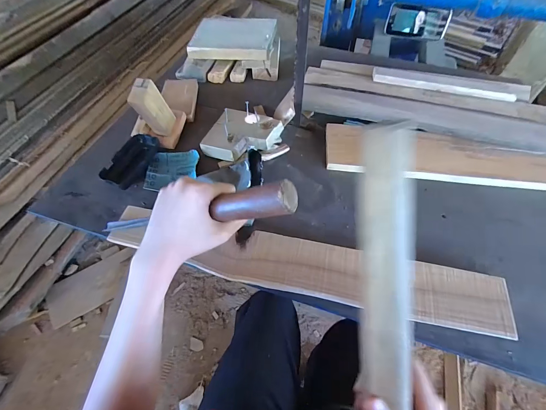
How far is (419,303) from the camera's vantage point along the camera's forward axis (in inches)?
13.27

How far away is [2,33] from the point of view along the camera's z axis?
101.8 cm

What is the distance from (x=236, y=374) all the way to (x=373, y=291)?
1.420 ft

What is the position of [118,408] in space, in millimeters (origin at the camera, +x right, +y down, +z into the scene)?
(-155, 204, 275)

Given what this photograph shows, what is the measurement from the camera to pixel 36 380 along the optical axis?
0.941m

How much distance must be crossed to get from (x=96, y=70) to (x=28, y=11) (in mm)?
277

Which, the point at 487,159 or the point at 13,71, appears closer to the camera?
the point at 487,159

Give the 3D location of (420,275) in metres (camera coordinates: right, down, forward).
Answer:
(0.191, 0.091, 0.357)

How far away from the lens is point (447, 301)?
338 mm

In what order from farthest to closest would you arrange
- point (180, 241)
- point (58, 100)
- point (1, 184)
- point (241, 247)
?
1. point (58, 100)
2. point (1, 184)
3. point (241, 247)
4. point (180, 241)

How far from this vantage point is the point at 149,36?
1.492m

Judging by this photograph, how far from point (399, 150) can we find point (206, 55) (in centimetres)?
54.4

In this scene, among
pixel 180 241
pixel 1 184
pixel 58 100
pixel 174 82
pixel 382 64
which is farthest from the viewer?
pixel 58 100

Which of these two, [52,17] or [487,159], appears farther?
[52,17]

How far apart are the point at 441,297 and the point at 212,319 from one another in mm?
872

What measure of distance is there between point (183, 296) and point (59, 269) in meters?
0.479

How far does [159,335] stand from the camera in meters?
0.293

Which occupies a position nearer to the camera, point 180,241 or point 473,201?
point 180,241

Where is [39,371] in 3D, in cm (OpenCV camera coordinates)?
(-80.8, 57.3, 94.7)

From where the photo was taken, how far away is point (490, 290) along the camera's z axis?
0.343 meters

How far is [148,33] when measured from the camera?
4.871 ft

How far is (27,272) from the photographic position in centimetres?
99.3

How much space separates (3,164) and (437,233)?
1365 millimetres
